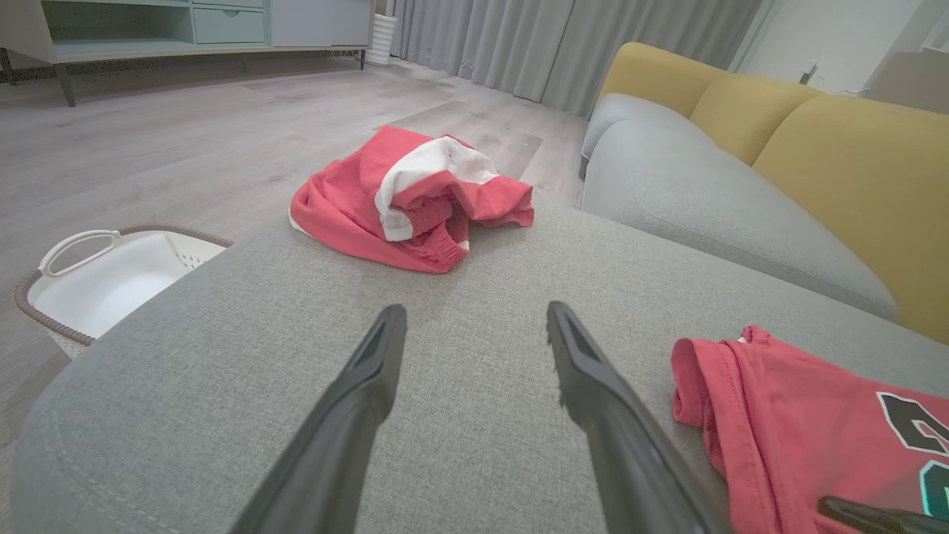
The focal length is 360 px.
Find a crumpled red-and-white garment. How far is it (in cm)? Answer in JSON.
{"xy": [415, 200], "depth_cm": 23.7}
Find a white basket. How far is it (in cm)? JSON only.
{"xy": [112, 275], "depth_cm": 53.6}
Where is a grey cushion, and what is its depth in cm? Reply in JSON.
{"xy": [296, 334], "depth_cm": 22.1}
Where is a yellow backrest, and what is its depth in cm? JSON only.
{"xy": [852, 163], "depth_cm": 93.5}
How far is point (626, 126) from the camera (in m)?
1.379
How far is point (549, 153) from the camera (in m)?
2.139
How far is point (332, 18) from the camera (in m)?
2.213
